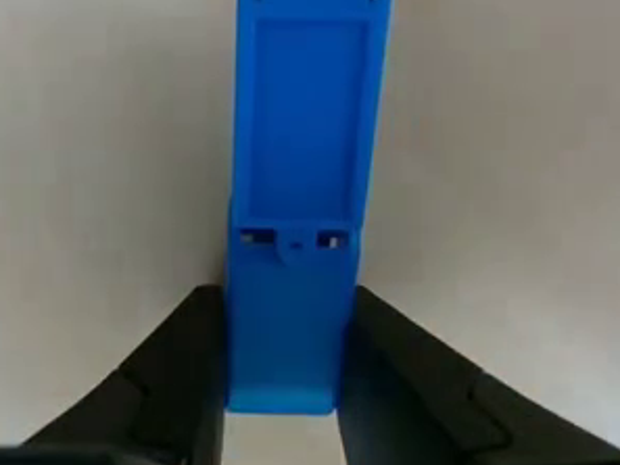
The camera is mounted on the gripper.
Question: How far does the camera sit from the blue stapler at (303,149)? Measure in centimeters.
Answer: ~8.0 centimeters

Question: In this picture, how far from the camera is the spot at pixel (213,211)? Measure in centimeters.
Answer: ~10.3 centimeters

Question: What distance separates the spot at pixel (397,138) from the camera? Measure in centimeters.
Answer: ~9.8 centimeters

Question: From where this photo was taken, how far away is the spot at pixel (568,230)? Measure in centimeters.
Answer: ~10.5 centimeters

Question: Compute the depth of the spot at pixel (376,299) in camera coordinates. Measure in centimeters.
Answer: ~10.1 centimeters

